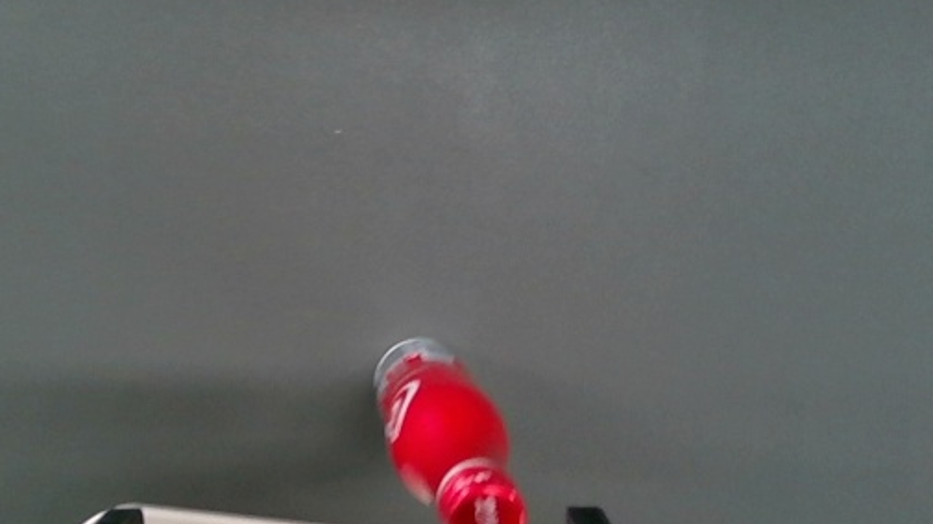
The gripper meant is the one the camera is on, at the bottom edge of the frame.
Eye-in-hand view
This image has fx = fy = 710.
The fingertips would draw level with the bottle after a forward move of 12.5 centimeters.
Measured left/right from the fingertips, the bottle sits 2.9 centimeters right.
